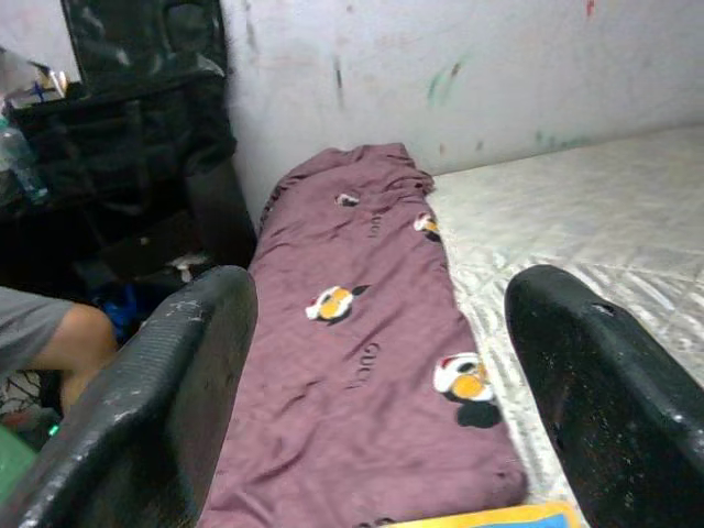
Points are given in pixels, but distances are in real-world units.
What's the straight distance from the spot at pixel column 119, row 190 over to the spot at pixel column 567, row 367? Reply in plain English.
About 115.9 centimeters.
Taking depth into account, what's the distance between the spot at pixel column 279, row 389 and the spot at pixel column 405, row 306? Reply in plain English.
Best guess: 24.7 centimeters.
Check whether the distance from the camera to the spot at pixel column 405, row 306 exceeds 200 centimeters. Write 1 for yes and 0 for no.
0
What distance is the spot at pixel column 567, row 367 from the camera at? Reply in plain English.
7.7 centimeters.
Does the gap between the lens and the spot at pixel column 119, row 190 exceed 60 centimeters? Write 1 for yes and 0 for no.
1
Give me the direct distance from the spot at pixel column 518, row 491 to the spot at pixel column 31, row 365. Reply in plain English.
It's about 87.2 centimeters.
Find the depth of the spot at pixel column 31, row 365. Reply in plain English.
Maybe 84.8 centimeters.
